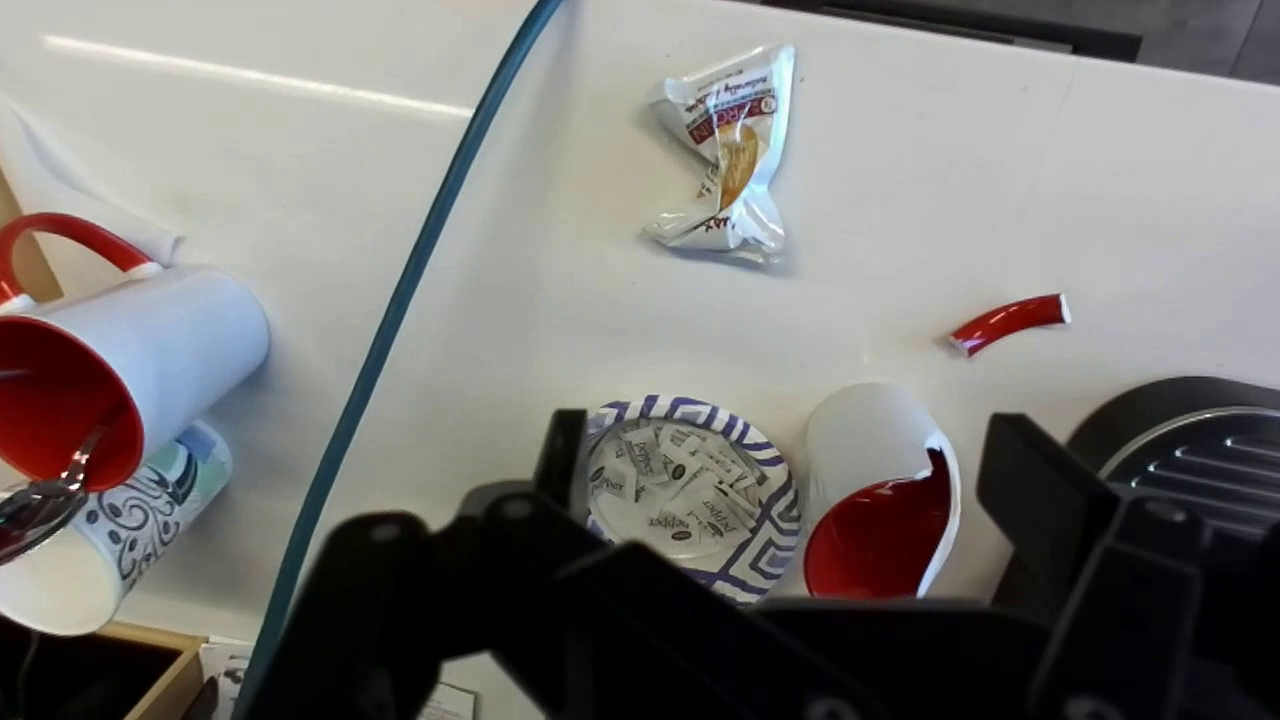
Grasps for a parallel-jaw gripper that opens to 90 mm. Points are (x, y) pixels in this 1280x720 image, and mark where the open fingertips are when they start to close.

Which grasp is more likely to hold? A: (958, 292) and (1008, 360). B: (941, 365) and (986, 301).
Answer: A

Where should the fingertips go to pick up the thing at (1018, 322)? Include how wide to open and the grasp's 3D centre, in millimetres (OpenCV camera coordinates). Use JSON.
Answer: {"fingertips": [[993, 288], [1012, 349]], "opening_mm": 36, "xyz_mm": [182, -22, 372]}

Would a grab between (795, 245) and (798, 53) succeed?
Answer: No

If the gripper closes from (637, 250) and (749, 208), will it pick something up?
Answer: No

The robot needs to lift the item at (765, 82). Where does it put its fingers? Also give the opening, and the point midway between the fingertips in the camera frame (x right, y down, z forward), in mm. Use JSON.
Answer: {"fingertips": [[661, 67], [676, 253]], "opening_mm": 89, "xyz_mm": [12, -97, 359]}

